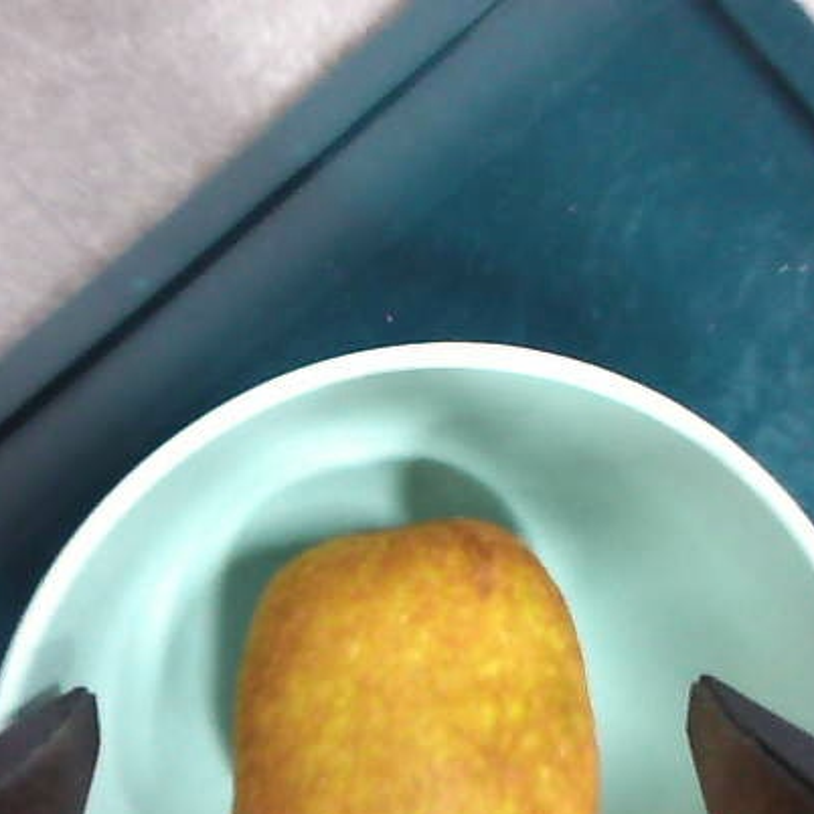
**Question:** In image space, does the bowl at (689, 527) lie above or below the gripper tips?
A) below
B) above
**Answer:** B)

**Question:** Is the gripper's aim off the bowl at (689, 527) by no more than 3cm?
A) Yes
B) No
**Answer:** B)

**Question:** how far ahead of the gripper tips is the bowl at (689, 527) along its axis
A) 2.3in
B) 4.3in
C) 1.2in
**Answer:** C)

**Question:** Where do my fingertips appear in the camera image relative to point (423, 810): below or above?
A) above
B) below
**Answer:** A)

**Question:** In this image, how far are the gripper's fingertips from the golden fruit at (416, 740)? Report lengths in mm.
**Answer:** 9mm

